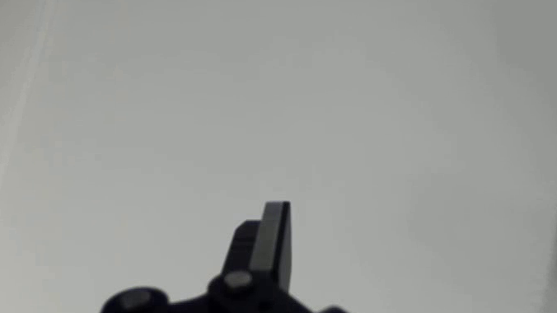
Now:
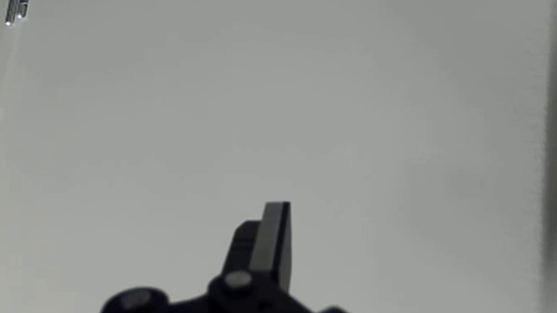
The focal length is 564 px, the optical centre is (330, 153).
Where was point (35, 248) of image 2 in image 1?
[70, 149]
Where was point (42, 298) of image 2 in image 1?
[73, 195]
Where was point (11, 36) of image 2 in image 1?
out of view
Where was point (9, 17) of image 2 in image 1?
out of view
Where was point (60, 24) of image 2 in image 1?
out of view
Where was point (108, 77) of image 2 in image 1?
out of view
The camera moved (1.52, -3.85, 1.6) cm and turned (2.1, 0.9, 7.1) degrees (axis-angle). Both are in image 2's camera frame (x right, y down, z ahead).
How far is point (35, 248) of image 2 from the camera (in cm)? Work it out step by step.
Same point in image 1: (70, 149)
Lens distortion: small
Without the rotation = (70, 149) rotated by (-2.1, -0.9, -7.1) degrees = (62, 203)
Disparity in y = 203 − 248 = -45 px
Pixels from centre = 203 − 153 = 50 px
Depth = (focal length × move down − pixels from centre × move ahead) / disparity = (564 × (-3.85) − 50 × 1.6) / (-45) = (-2171.4 − 80) / (-45) = -2251.4 / (-45) = 50.0 cm
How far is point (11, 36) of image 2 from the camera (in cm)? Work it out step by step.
Same point in image 1: out of view, so can't triangulate
Estimated depth ≈ 65.7 cm
